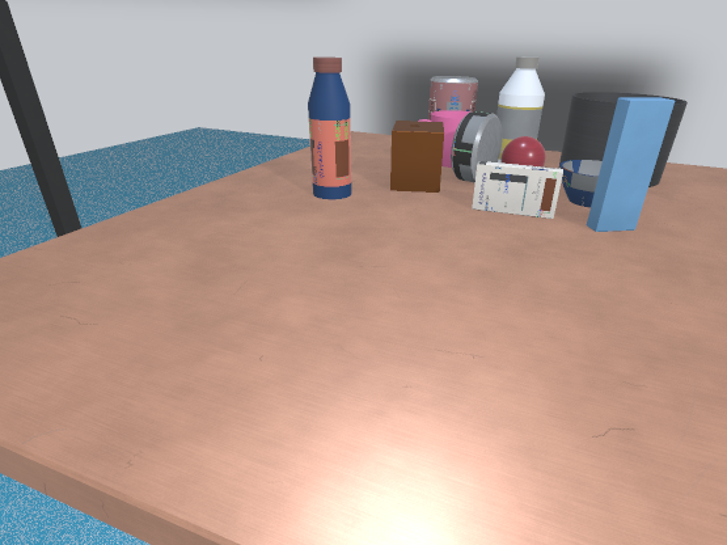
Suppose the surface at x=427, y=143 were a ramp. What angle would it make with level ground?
90°
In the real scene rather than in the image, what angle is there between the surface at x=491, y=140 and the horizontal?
90°
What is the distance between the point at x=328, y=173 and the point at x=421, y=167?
0.114 metres
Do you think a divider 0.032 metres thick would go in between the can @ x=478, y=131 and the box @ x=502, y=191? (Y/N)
Y
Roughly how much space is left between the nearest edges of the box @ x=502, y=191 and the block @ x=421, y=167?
0.060 metres
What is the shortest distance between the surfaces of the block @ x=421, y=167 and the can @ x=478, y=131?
0.011 metres
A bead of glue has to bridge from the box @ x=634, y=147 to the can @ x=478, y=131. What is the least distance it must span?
0.158 metres
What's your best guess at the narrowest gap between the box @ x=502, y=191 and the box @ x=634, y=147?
0.034 metres
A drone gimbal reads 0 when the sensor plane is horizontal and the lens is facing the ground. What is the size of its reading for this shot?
64°
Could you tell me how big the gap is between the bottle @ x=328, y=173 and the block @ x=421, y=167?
0.049 metres
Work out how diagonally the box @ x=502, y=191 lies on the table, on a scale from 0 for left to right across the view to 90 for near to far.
21°
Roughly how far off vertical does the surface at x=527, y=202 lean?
0°
